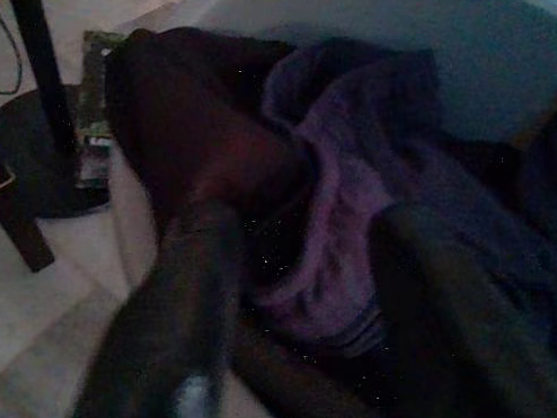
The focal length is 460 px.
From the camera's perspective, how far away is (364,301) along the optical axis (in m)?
0.14

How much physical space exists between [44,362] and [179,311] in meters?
0.75

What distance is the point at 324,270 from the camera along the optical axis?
0.14m

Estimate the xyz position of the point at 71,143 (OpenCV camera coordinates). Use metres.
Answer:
(-0.385, -0.122, 0.835)

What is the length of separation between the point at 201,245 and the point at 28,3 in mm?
685

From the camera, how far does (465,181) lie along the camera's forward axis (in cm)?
25.0

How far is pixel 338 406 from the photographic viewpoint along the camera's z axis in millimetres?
122

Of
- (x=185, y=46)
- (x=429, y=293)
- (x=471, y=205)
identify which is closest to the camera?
(x=429, y=293)

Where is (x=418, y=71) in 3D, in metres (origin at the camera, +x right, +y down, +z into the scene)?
(0.101, -0.099, 0.326)

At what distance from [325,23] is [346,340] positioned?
0.741 feet

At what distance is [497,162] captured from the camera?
338 millimetres

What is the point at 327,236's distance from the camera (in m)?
0.15

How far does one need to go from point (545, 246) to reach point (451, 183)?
0.06 m

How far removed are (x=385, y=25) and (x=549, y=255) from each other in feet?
0.60

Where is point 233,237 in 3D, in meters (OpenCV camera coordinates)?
(-0.009, 0.006, 0.091)

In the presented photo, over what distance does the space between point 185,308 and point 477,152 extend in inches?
13.00

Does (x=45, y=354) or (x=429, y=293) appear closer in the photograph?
(x=429, y=293)

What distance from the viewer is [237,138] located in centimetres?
13.4

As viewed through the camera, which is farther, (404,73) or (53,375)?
(53,375)

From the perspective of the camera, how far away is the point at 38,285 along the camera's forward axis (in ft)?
2.46

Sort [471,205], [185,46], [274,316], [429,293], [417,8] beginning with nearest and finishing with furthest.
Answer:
[429,293], [274,316], [185,46], [471,205], [417,8]

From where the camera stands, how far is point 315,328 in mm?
139

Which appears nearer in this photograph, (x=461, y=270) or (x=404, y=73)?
(x=461, y=270)
